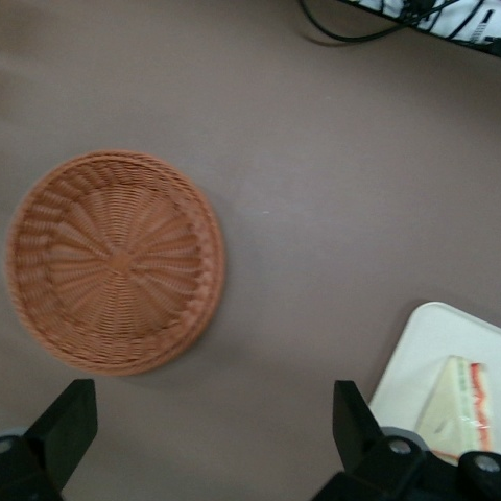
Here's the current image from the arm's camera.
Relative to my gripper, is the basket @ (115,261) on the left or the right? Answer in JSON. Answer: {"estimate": "left"}
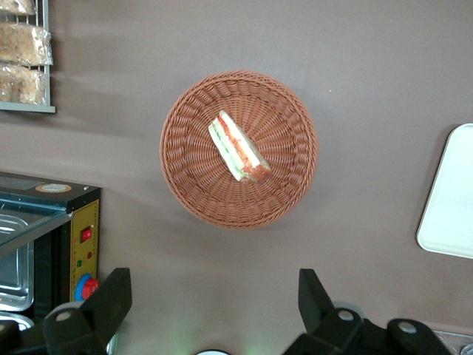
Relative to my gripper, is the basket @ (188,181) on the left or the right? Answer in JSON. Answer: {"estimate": "left"}
